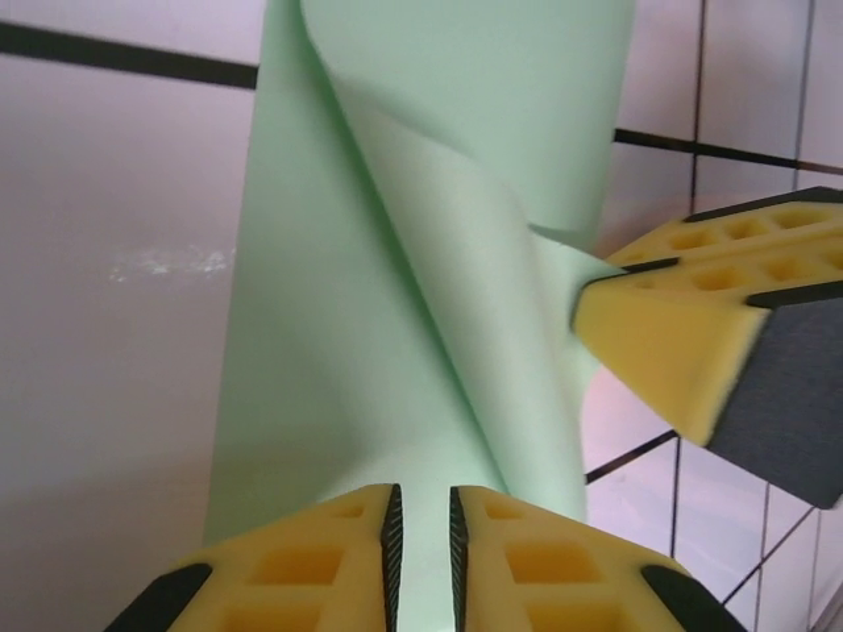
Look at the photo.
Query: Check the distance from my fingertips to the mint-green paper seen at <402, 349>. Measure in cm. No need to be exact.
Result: 3
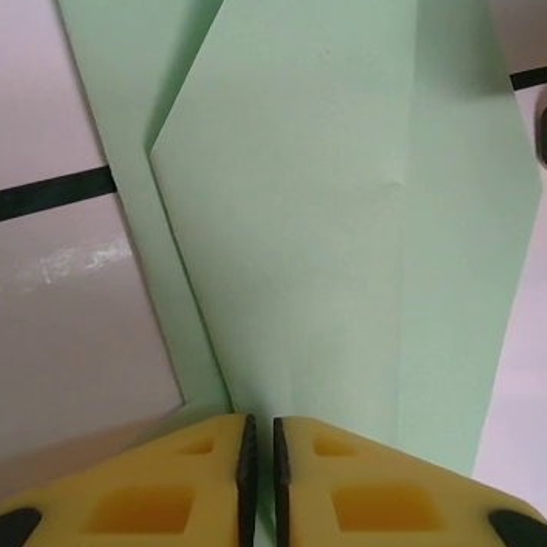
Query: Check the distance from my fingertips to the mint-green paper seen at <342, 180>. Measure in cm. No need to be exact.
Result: 5
